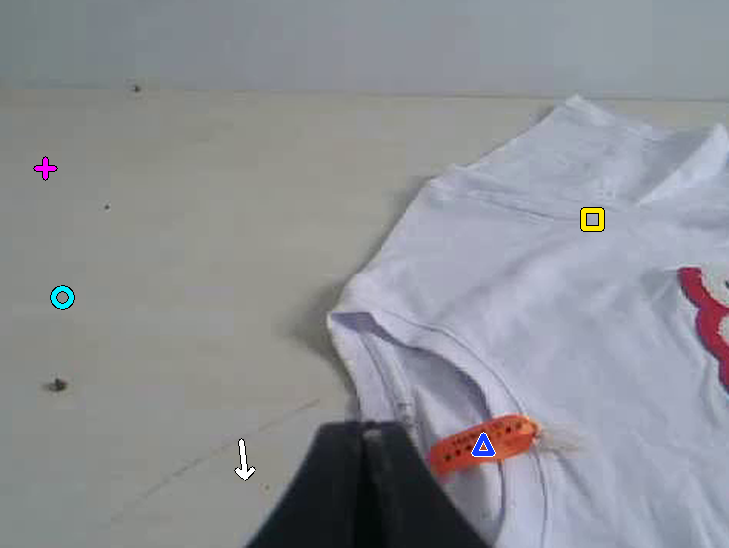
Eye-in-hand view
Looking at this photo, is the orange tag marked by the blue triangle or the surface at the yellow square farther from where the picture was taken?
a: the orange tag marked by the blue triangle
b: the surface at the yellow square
b
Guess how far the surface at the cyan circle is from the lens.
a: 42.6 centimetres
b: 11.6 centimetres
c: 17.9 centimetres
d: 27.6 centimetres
a
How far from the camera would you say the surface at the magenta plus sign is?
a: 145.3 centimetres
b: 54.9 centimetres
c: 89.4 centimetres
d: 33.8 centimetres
b
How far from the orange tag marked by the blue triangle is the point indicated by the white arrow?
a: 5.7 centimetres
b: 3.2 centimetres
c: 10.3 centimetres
c
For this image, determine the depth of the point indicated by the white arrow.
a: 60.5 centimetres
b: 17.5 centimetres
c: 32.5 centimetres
c
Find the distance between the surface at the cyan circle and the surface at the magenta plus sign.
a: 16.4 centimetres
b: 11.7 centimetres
a
